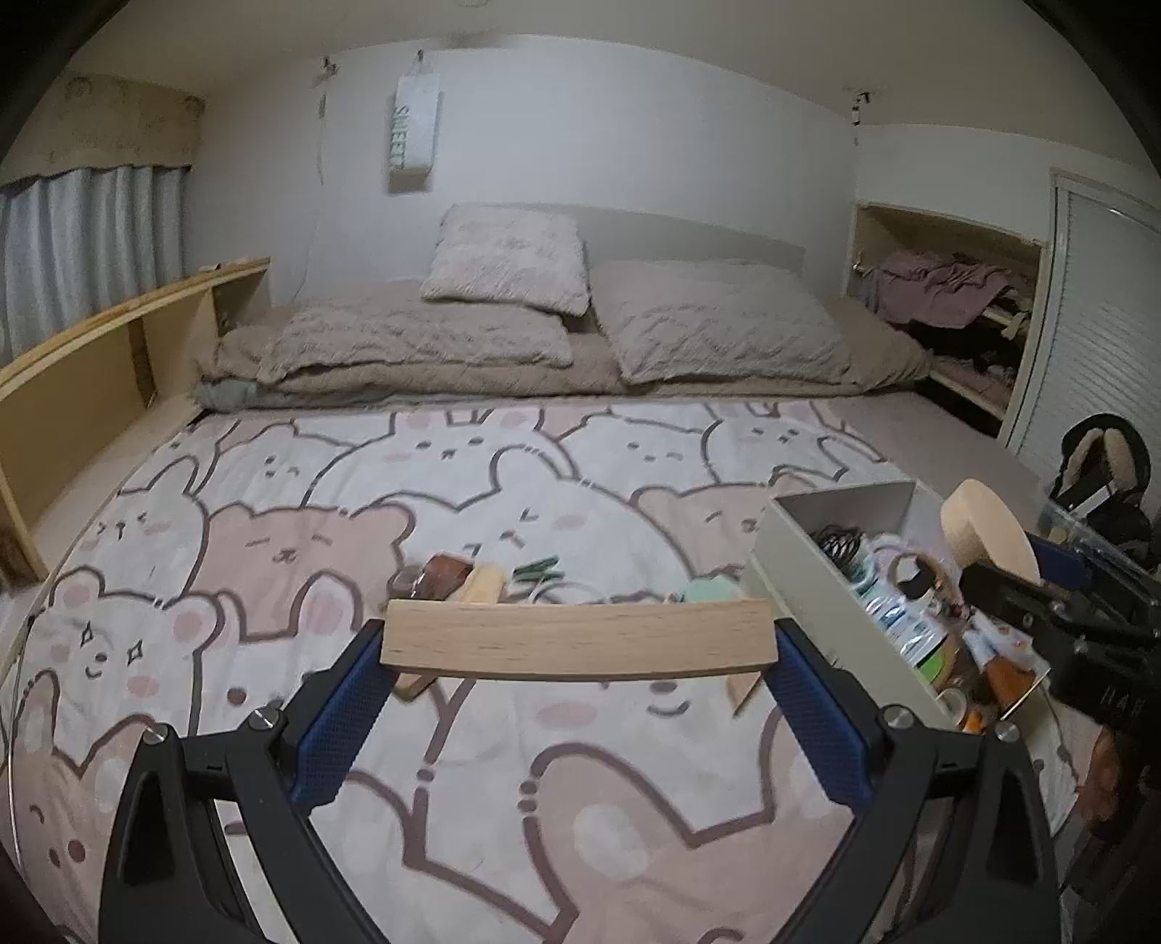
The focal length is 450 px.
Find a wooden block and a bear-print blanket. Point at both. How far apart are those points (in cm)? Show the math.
Wooden block: at (577, 640), depth ≈ 10.1 cm
Bear-print blanket: at (289, 510), depth ≈ 52.1 cm
Offset across the image ≈ 39.4 cm
Depth offset = 52.1 − 10.1 = 42.0 cm
Distance = √(offset across the image² + depth offset²) = √(39.4² + 42.0²) = 57.6 cm
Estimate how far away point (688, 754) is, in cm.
29.7
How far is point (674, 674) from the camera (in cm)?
9.7
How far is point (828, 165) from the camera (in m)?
1.051
